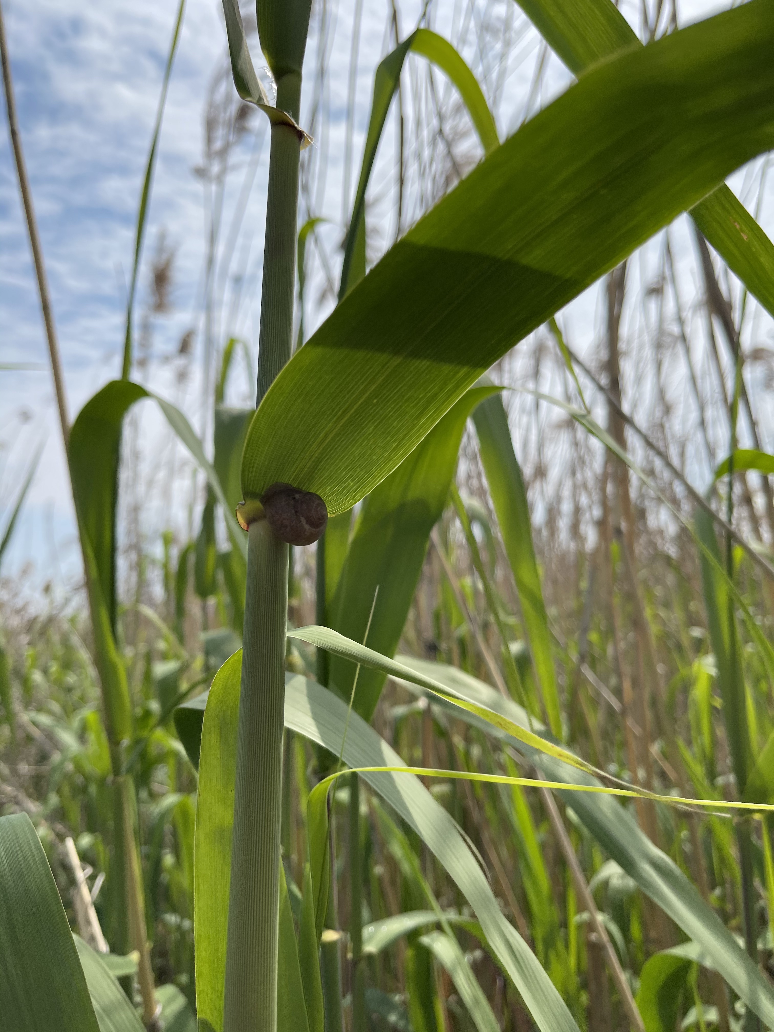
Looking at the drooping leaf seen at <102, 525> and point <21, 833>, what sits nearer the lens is point <21, 833>.
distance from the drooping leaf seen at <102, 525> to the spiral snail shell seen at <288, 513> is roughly 16.8cm
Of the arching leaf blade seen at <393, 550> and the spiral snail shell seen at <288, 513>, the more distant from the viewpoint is the arching leaf blade.
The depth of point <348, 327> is 16.6cm.
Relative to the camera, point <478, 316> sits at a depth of 16.9cm.
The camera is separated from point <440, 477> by 30.6cm.
